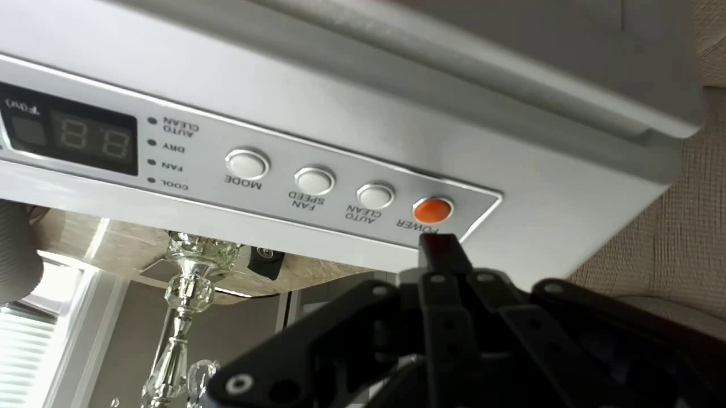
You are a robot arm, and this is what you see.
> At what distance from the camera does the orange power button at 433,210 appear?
0.175m
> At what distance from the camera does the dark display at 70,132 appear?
0.139m
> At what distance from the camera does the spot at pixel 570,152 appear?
0.158m
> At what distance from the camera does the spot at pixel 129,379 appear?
1.185m
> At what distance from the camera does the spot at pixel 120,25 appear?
0.112m
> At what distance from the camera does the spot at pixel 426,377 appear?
0.083m
